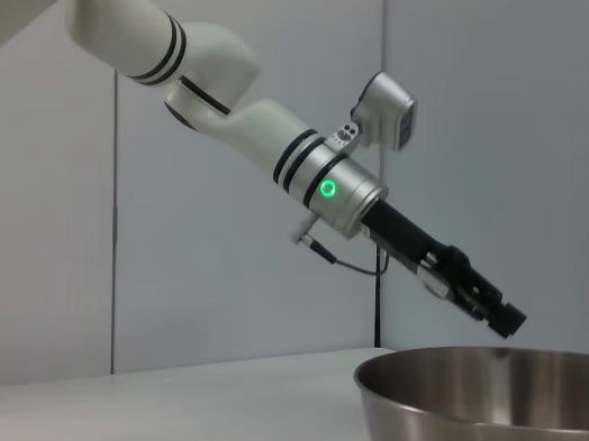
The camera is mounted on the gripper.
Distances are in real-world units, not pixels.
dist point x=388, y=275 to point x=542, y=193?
12.7 inches.
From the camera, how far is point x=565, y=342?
29.7 inches.
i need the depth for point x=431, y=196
37.4 inches.
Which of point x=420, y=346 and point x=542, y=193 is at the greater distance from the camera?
Point x=420, y=346.
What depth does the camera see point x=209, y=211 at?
36.3 inches.
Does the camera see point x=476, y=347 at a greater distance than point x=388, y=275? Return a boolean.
False
